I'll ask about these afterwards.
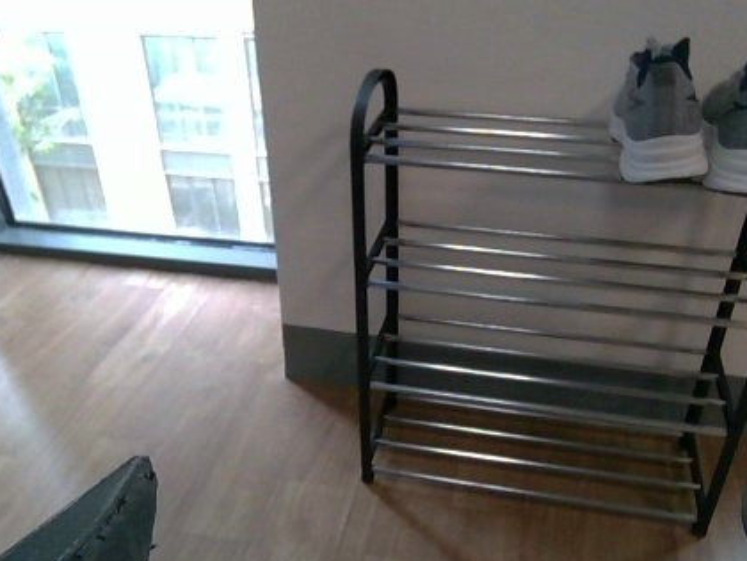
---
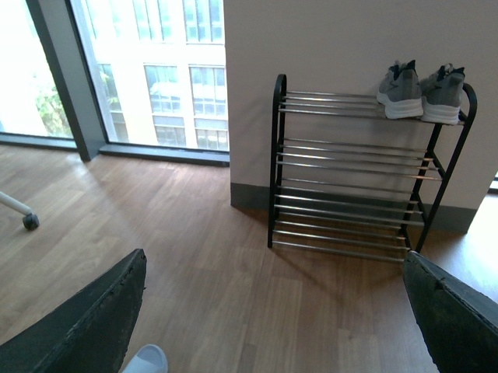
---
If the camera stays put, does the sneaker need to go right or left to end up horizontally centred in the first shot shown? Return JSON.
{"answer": "left"}
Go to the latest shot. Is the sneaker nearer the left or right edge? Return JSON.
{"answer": "right"}
